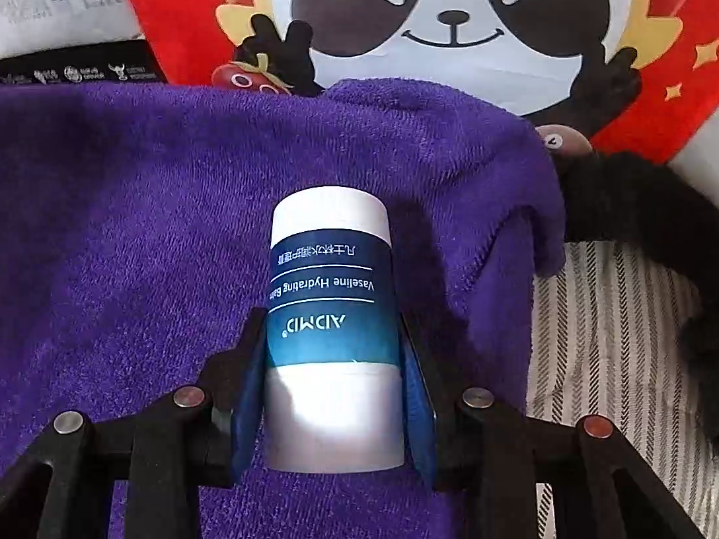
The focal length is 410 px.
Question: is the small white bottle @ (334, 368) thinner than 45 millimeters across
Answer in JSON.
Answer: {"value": true}

